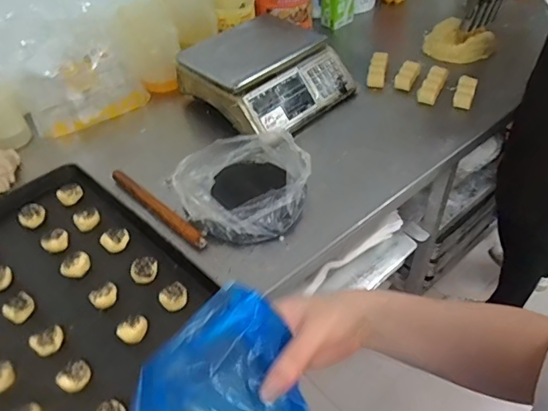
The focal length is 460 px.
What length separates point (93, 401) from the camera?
2.305 ft

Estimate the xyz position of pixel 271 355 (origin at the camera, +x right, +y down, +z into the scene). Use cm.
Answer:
(-0.2, 11.9, 35.6)

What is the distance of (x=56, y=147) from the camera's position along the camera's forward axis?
1147mm

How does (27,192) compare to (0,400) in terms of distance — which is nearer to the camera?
(0,400)

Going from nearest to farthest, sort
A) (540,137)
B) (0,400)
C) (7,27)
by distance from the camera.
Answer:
(0,400) → (7,27) → (540,137)

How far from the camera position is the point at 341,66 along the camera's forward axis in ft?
3.81

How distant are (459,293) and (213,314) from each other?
1521mm

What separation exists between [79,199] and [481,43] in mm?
1175

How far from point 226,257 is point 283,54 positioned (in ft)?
1.89

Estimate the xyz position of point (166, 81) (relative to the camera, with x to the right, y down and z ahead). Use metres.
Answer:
(-0.279, -0.323, 1.224)

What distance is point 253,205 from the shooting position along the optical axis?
0.83 meters

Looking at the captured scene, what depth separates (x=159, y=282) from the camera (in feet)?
2.67

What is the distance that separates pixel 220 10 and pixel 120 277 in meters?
0.83

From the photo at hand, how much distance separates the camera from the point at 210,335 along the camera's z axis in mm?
346

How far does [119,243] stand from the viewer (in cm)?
84.8

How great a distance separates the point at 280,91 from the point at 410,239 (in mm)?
577

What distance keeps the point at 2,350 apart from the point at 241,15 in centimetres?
100.7

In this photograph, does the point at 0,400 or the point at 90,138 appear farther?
the point at 90,138

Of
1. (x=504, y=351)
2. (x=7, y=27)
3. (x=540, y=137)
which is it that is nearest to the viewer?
(x=504, y=351)

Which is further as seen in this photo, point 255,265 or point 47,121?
point 47,121

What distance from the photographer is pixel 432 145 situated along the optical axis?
3.461 feet

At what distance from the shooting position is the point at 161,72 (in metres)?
1.22

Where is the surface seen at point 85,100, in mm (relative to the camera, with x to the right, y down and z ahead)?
(-444, -248, 1117)
